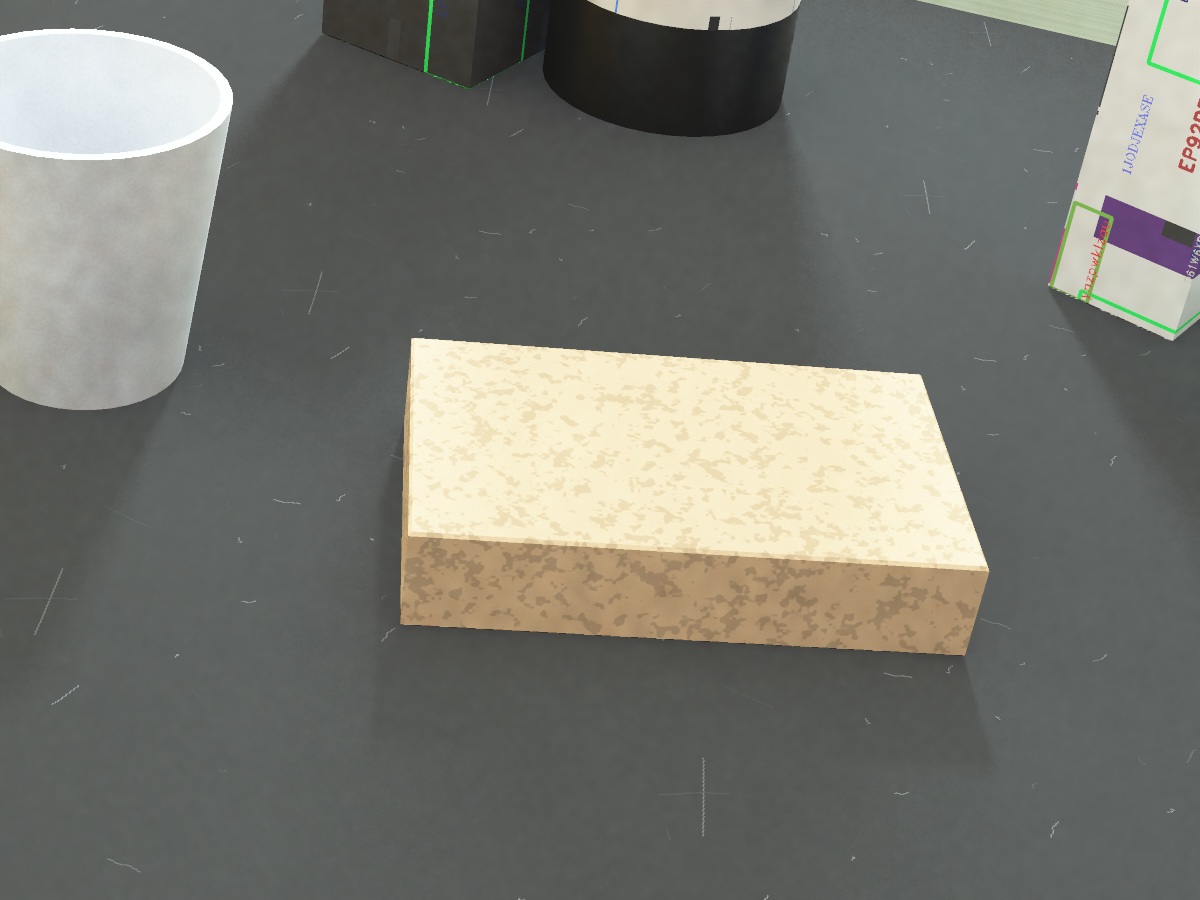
Which one is more in the foreground, the box at column 681, row 501 or pixel column 1141, row 42?
the box at column 681, row 501
what's the real distance pixel column 234, row 878 to pixel column 282, row 391
I need it in m.
0.179 m
Give the depth of the cup at column 102, row 215 relative to the camera. I need it in m.
0.509 m
